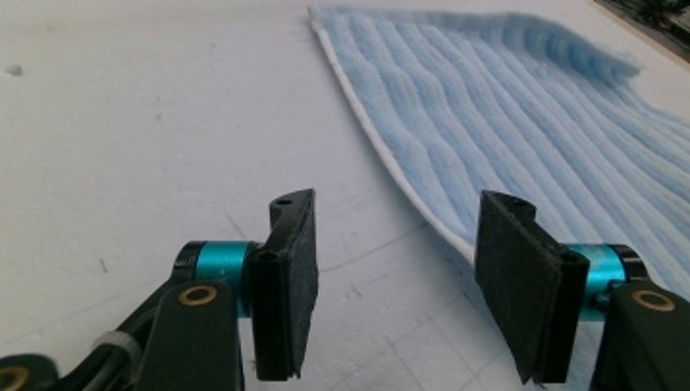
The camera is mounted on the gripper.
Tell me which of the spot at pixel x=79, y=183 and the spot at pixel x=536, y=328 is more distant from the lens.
the spot at pixel x=79, y=183

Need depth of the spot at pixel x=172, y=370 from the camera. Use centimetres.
5.3 cm

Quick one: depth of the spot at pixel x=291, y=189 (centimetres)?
17.2 cm

